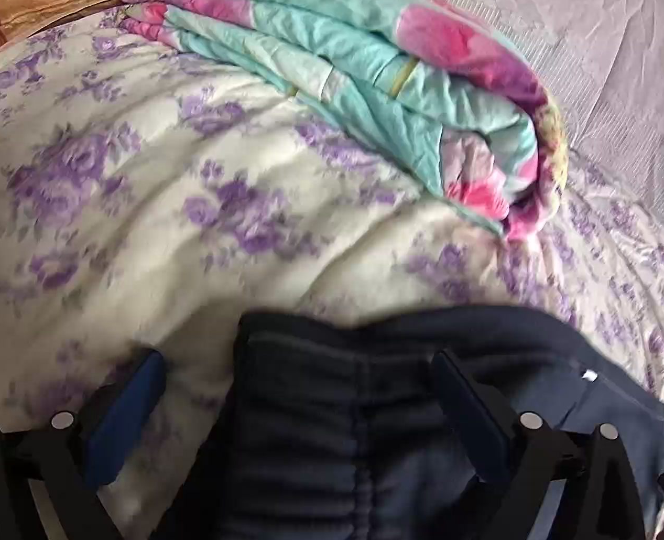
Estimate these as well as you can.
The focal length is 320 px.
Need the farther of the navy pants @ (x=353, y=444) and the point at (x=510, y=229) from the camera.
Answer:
point at (x=510, y=229)
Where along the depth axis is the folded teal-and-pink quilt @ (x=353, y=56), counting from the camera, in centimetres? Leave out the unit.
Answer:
17.8
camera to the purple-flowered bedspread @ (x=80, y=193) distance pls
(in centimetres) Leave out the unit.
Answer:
10.1
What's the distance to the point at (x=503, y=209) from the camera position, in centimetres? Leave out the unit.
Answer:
19.0
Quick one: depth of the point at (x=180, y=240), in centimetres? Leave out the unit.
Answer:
11.4
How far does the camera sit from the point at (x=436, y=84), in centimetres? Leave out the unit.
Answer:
17.1
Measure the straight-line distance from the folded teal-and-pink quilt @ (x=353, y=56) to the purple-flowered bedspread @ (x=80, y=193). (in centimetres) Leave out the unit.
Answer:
17.9
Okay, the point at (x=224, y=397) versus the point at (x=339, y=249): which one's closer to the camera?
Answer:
point at (x=224, y=397)
